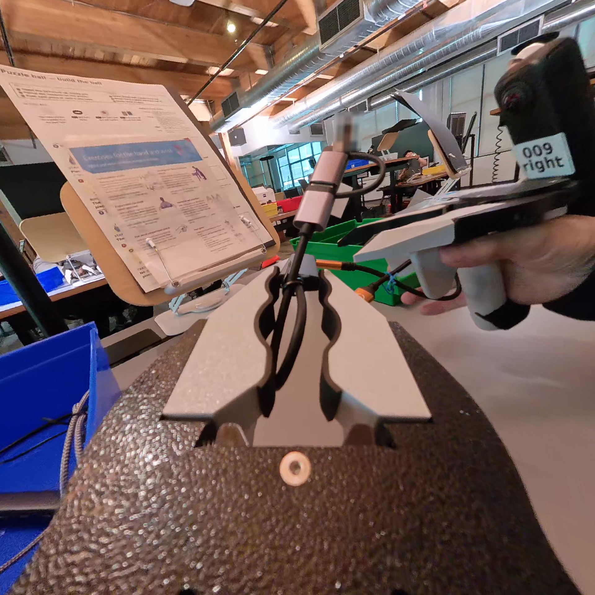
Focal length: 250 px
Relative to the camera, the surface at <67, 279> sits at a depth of 5 feet.
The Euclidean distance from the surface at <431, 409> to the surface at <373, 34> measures 20 feet.
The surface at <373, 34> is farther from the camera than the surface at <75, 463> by 13 feet.
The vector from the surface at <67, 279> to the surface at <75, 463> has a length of 6 feet.
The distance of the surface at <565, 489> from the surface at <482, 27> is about 22 feet.
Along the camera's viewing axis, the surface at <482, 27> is 14 feet out.
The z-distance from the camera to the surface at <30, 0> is 9 feet.
